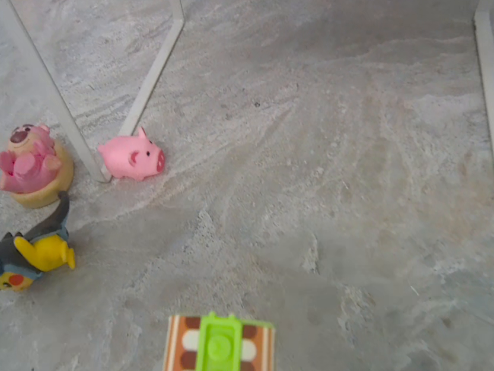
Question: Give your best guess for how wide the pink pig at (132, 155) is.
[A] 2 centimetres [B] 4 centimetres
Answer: B

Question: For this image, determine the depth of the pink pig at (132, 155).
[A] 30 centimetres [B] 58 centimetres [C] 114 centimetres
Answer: A

